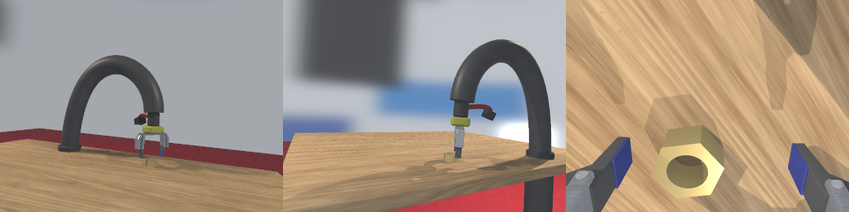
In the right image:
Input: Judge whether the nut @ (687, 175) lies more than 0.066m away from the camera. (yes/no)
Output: yes
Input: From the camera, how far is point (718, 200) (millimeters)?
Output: 174
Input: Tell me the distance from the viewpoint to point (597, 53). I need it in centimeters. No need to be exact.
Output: 13
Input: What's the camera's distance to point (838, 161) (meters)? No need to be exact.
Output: 0.16
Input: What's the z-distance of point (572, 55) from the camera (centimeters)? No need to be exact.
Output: 13
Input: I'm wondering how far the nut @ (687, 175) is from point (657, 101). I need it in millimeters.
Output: 53
